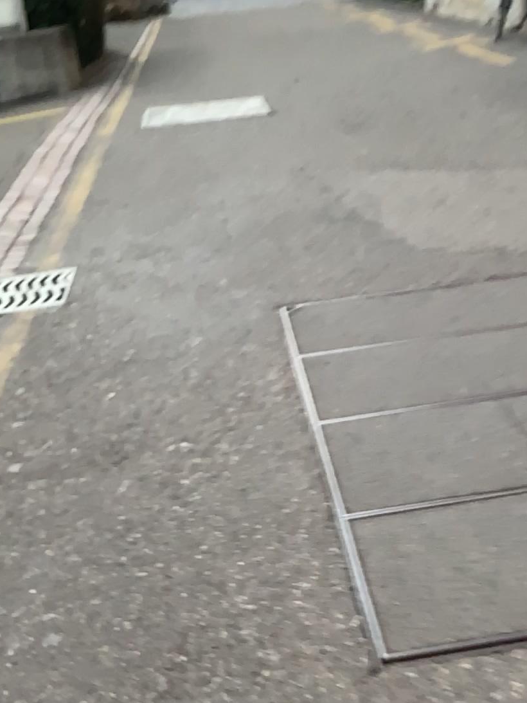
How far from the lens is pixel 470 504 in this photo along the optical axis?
8.40 ft

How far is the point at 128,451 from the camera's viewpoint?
3.10 meters

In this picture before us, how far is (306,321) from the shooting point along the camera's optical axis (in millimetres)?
3958

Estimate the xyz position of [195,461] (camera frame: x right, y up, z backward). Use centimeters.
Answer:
(-19, -32, -299)

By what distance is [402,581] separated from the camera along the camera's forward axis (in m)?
2.29

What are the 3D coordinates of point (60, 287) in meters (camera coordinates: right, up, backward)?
(-0.90, 0.29, -4.68)

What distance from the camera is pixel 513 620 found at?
2098 mm

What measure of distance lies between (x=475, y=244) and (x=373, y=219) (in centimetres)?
60

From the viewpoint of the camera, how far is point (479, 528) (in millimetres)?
2453

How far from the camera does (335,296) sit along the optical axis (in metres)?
4.17

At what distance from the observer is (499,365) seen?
3341 millimetres

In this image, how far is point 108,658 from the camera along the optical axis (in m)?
2.17

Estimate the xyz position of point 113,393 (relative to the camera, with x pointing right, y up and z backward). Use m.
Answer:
(-0.51, -0.14, -3.53)

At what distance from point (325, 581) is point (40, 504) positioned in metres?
0.91
